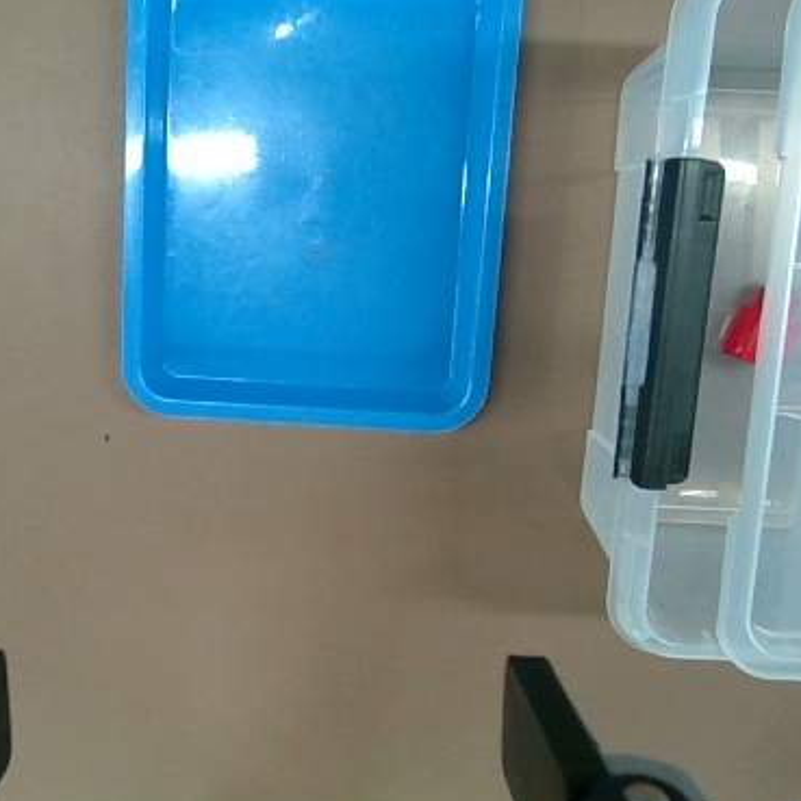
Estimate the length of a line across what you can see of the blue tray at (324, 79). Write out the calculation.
Real size ≈ 26.4 cm
Opposite edges: (126, 167), (505, 189)
Apparent size = √((505 − 126)² + (189 − 167)²) = 380 px
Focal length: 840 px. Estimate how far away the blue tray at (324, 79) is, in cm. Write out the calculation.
Distance = focal length × real size / apparent size = 840 × 26.4 / 380 = 58.4 cm
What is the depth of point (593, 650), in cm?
66.9
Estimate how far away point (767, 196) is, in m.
0.60
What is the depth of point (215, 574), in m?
0.67
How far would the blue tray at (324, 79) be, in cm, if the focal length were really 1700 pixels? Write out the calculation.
Distance = focal length × real size / apparent size = 1700 × 26.4 / 380 = 118.1 cm
